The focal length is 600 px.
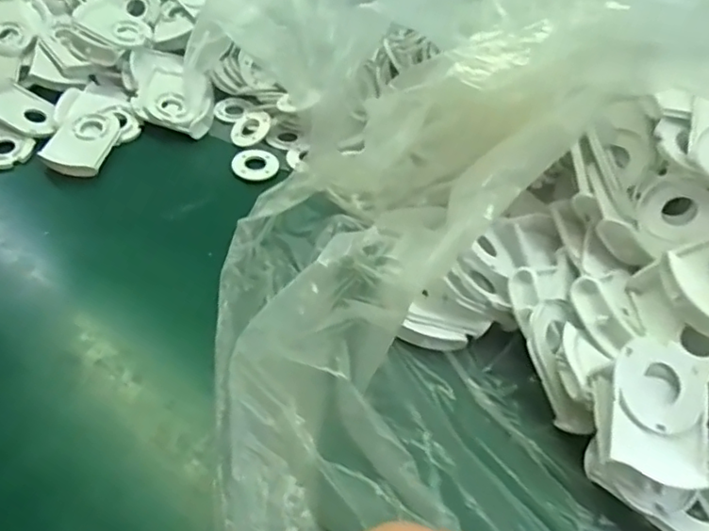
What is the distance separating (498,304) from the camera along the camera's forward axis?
0.445m

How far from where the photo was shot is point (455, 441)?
40.6 centimetres

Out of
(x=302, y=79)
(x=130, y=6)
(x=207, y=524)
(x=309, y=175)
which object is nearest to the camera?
(x=207, y=524)

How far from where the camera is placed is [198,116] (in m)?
0.593

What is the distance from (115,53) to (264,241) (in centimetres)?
28.8

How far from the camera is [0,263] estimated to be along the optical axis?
459 mm

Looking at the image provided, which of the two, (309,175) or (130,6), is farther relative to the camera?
(130,6)

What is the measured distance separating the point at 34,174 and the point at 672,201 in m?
0.547

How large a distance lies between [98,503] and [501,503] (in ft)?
0.791

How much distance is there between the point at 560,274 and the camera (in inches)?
18.38

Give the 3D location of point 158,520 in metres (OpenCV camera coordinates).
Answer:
(-0.116, 0.148, 0.354)

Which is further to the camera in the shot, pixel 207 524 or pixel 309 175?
pixel 309 175

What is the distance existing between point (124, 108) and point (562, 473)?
501 mm

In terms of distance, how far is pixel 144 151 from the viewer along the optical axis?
577 millimetres

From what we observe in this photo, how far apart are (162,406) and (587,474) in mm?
272

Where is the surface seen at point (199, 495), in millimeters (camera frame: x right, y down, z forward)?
(-94, 136, 361)

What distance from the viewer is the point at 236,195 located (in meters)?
0.550

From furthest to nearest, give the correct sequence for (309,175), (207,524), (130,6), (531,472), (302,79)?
(130,6), (302,79), (309,175), (531,472), (207,524)

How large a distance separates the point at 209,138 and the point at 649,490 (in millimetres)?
460

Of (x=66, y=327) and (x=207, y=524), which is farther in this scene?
(x=66, y=327)

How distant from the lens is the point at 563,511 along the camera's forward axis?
1.284 ft

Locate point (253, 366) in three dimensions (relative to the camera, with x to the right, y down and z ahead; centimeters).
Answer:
(-6.5, 6.3, 37.8)

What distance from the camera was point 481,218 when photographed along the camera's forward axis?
39.6 cm
